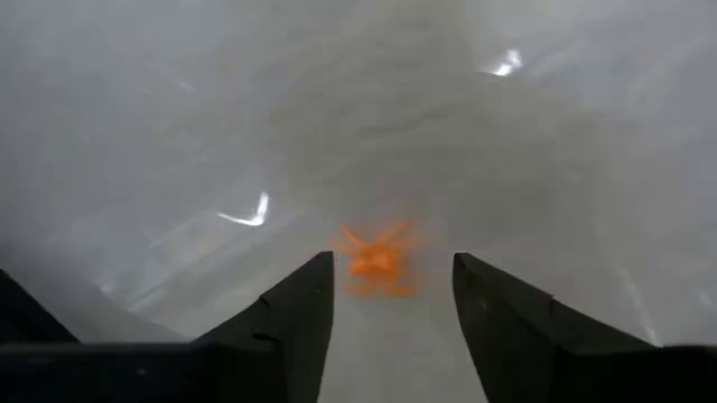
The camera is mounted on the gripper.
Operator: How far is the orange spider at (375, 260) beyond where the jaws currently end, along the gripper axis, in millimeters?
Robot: 16
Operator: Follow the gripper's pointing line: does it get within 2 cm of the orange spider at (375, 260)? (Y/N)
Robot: Y
